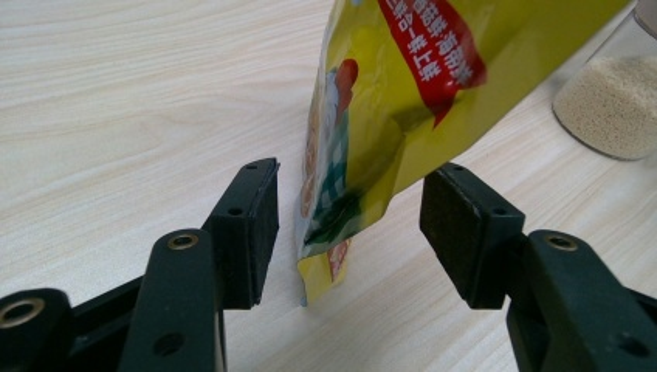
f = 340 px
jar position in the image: x=612, y=99
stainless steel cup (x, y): no stainless steel cup in view
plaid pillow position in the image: no plaid pillow visible
